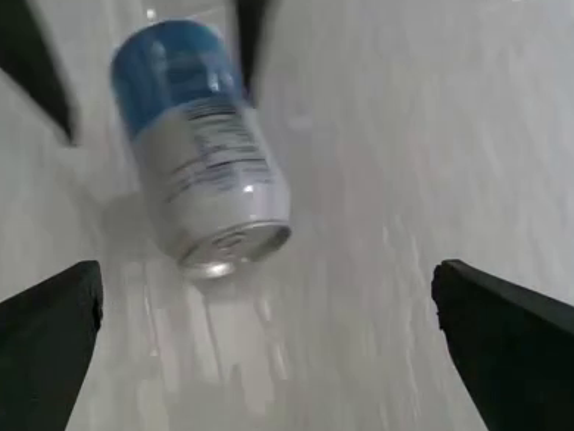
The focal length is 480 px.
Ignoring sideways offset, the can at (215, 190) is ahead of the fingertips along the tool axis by 8.4cm.
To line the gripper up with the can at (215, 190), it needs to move 1.4cm to the left.
